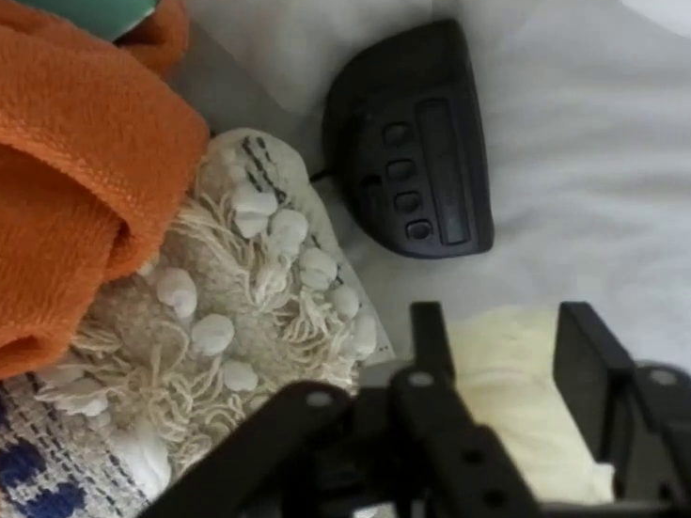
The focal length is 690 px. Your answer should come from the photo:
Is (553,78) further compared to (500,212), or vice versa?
(500,212)

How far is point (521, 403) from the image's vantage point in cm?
40.3

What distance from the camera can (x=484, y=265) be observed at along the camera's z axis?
34.6 centimetres

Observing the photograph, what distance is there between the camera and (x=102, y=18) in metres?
0.222

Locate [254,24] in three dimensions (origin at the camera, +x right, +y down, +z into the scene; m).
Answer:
(-0.034, -0.089, 0.265)

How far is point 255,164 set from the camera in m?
0.222

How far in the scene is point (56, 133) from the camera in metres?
0.178

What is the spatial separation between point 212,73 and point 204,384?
122mm

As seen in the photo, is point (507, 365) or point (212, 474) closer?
point (212, 474)

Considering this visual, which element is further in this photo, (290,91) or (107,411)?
(290,91)

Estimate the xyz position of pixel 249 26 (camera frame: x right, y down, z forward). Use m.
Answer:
(-0.036, -0.088, 0.265)

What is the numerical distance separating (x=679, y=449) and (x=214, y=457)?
6.7cm

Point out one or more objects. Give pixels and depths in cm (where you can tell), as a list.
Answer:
- black appliance [414,142]: 26.8 cm
- white lace cloth [237,291]

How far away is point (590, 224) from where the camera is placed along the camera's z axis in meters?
0.341

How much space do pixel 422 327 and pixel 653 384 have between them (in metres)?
0.049

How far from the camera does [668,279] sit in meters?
0.368

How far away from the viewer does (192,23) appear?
263 mm

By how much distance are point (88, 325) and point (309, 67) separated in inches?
5.14
